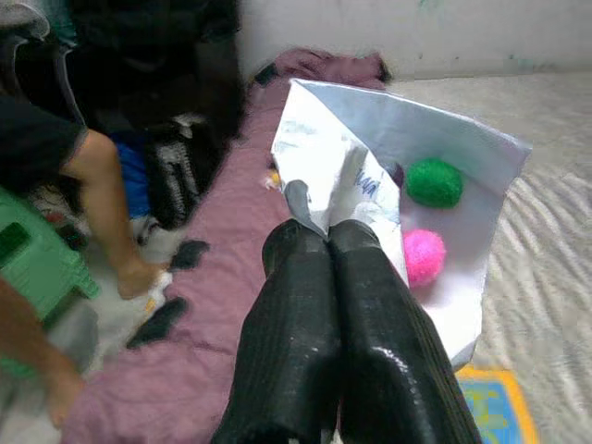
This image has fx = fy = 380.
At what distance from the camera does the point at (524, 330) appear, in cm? 47.5 cm from the camera.
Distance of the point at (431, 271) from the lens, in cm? 13.2 cm, roughly.
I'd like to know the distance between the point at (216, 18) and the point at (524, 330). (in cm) I'd say 100.9 cm.
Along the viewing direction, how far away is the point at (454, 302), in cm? 13.5 cm.
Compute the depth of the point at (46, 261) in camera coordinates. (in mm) It's 972 mm away.
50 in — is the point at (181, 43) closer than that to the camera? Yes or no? Yes
